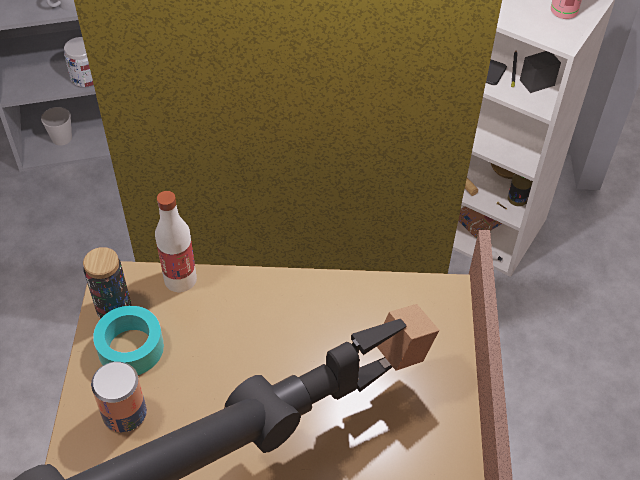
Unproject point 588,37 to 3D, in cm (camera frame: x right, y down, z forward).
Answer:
(57.5, -43.4, 203.6)

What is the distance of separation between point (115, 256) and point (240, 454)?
0.391 meters

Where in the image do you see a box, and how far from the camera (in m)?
(409, 338), 1.482 m

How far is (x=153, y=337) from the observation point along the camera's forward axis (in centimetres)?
162.3

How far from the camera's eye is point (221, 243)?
2.155 meters

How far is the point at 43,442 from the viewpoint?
7.508 feet

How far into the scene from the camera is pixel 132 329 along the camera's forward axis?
1.688m

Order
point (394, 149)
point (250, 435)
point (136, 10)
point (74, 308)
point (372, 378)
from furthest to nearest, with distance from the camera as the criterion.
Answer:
point (74, 308) → point (394, 149) → point (136, 10) → point (372, 378) → point (250, 435)

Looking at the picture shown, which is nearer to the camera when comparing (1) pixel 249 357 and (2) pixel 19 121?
(1) pixel 249 357

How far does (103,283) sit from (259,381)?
348mm

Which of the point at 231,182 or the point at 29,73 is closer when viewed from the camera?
the point at 231,182

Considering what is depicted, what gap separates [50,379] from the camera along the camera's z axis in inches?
94.28

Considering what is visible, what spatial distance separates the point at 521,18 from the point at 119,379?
117.4 cm

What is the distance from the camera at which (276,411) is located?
139.6 cm

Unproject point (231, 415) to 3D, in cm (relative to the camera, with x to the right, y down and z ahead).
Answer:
(-12.5, 24.8, 134.4)

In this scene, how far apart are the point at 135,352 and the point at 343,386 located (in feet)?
1.217

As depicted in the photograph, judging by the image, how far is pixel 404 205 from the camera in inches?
79.73

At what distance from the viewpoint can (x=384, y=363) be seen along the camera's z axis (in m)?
1.555
